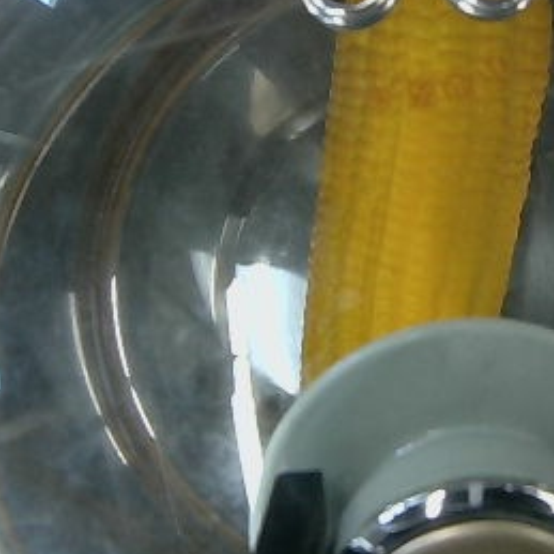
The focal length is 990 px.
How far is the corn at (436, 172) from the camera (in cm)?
23.2
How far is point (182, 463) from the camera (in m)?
0.27
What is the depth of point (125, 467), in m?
0.25
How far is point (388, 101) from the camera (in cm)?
21.9
